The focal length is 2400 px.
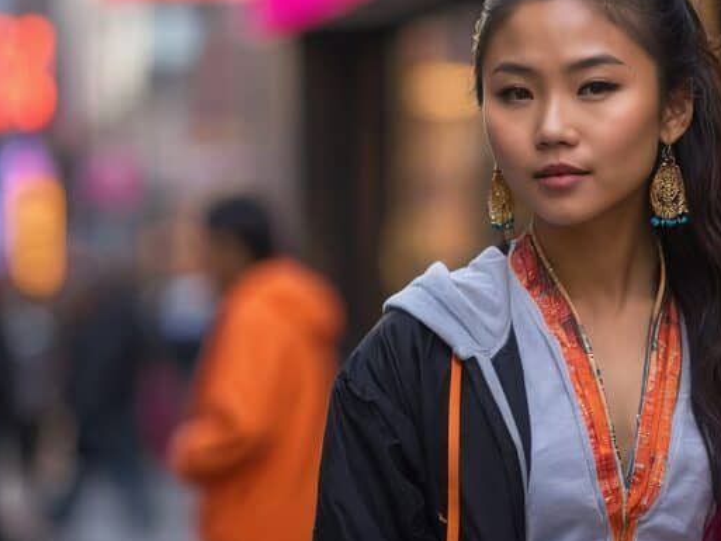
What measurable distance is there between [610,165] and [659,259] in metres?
0.26

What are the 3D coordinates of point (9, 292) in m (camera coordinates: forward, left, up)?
(27.69, 4.04, -0.26)

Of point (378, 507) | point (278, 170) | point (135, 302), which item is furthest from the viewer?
point (278, 170)

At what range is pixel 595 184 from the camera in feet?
10.3

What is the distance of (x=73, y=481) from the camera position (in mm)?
17422

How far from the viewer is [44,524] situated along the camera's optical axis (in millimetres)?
17362

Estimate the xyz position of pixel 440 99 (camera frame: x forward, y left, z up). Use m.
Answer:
(18.41, -0.61, 1.31)

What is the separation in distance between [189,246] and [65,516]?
20391mm

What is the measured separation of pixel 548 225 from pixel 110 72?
76.7 metres

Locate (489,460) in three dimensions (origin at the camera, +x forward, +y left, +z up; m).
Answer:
(3.03, -0.16, -0.24)

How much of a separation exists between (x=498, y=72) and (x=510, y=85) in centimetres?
3

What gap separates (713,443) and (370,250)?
17039 mm

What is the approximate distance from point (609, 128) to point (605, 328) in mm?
288

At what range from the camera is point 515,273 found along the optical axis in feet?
10.7

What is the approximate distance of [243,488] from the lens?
722 centimetres

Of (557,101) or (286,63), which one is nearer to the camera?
(557,101)

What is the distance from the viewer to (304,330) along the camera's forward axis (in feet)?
24.4

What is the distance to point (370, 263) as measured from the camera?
20.2 metres

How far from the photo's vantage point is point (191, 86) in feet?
168

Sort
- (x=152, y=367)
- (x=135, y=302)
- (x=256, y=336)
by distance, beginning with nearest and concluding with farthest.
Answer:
(x=256, y=336)
(x=135, y=302)
(x=152, y=367)

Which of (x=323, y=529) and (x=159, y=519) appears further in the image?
(x=159, y=519)

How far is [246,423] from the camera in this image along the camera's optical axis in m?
7.12
